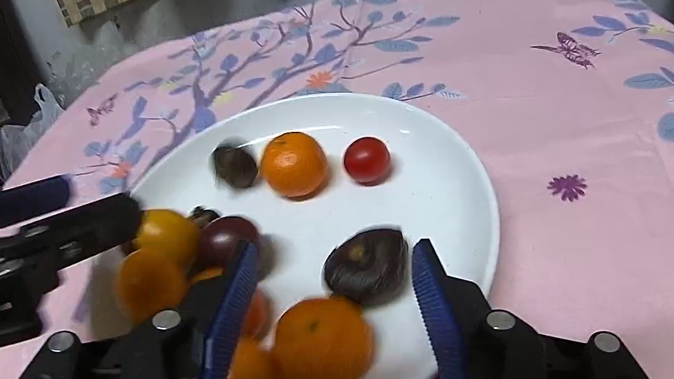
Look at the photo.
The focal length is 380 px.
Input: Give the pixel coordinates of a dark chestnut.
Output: x=365, y=266
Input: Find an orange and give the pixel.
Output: x=325, y=342
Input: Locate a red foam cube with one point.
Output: red foam cube not found
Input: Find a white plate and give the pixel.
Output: x=462, y=190
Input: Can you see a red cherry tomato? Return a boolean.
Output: true
